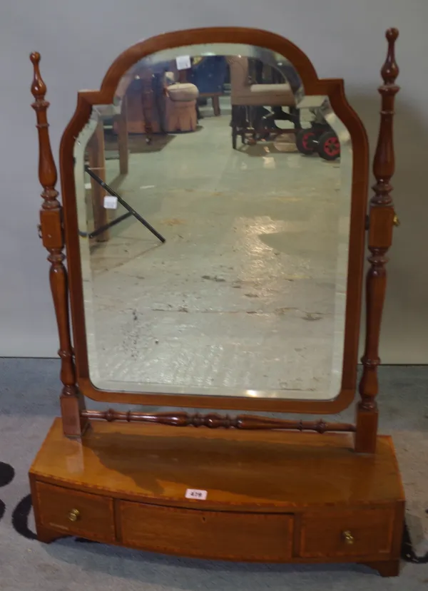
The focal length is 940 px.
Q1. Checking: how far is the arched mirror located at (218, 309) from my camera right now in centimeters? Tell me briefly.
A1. About 140 centimetres.

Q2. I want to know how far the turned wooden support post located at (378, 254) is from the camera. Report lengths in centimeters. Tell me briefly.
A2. Roughly 126 centimetres.

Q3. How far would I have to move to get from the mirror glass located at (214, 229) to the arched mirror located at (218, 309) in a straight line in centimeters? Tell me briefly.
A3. Looks like 13 centimetres.

